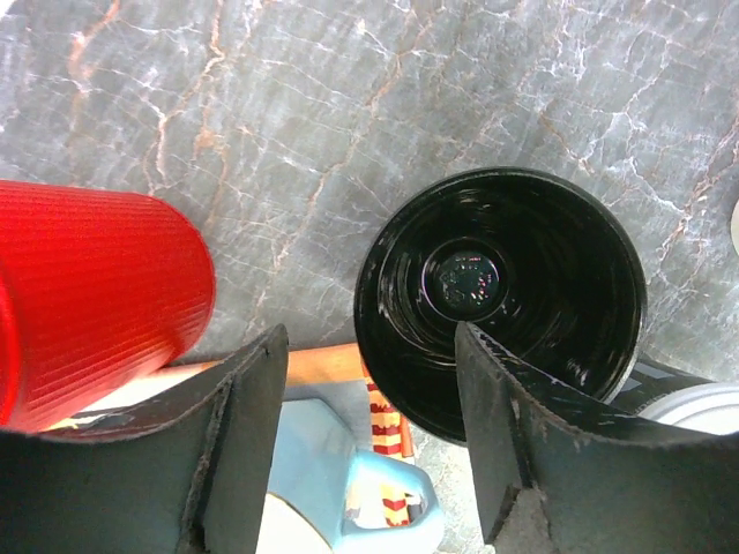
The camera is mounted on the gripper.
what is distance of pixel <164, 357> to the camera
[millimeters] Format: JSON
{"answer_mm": 235}
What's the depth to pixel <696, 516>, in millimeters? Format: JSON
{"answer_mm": 42}
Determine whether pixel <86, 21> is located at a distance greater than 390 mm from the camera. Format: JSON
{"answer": false}
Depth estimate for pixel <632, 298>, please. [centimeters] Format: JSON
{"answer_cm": 13.7}
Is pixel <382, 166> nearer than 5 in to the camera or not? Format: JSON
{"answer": false}
